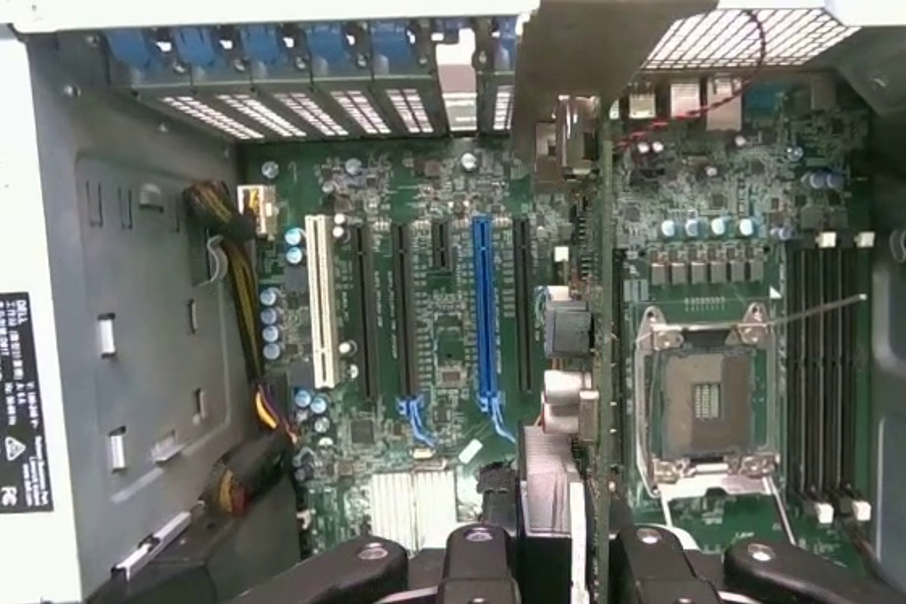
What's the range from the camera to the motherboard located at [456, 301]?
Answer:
32.7 centimeters.
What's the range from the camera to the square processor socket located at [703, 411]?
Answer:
33.6 centimeters.
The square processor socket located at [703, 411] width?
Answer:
4.9 centimeters.
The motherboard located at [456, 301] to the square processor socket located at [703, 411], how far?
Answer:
14.2 centimeters.
